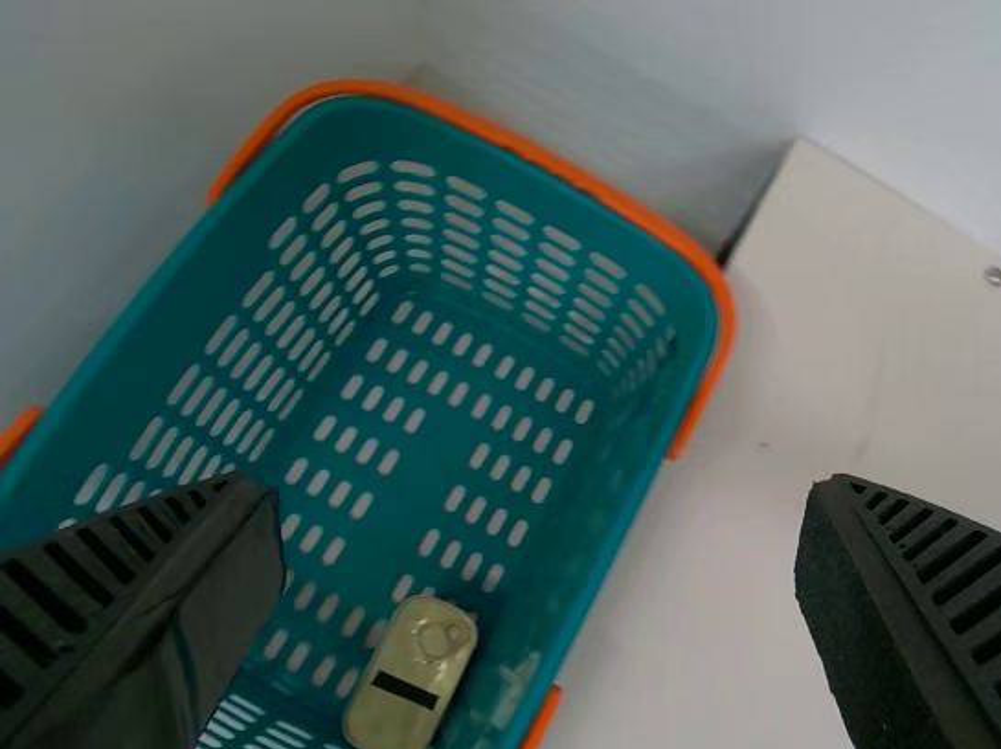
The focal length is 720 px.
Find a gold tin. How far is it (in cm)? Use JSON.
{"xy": [410, 678], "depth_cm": 45.7}
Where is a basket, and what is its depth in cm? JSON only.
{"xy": [276, 441], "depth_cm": 50.7}
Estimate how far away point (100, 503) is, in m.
0.368
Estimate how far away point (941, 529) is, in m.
0.096
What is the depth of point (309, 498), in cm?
52.2
